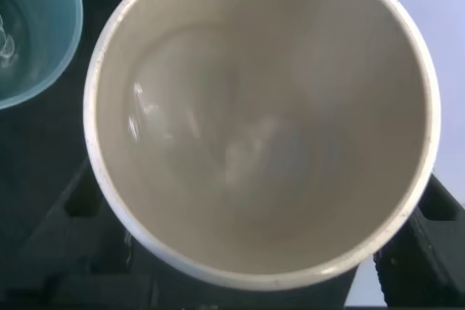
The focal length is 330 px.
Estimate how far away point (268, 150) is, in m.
0.123
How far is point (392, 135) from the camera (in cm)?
8.3
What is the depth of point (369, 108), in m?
0.093
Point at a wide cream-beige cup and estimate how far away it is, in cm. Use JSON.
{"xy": [263, 109], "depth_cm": 12.4}
